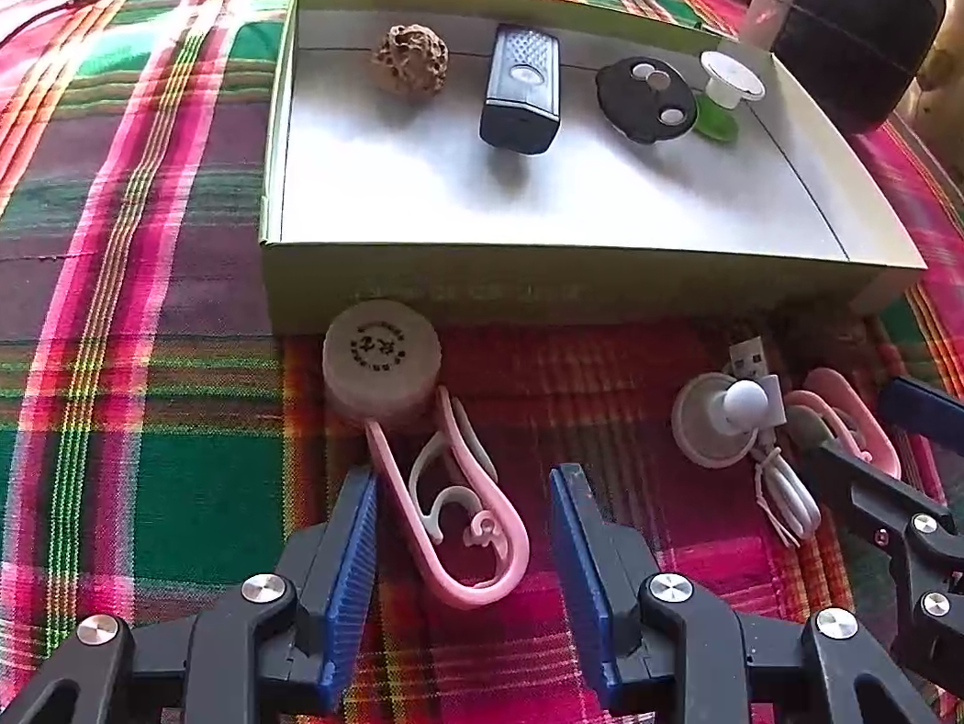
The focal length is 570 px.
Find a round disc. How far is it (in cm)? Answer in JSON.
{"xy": [645, 99], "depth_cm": 21.0}
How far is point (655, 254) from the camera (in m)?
0.135
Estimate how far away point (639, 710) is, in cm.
6.5
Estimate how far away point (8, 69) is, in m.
0.187
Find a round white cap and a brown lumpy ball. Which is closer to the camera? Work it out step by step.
Round white cap: pixel (381, 356), depth ≈ 12.5 cm
Brown lumpy ball: pixel (411, 58), depth ≈ 18.5 cm
Comparison: 12.5 < 18.5
Closer: round white cap
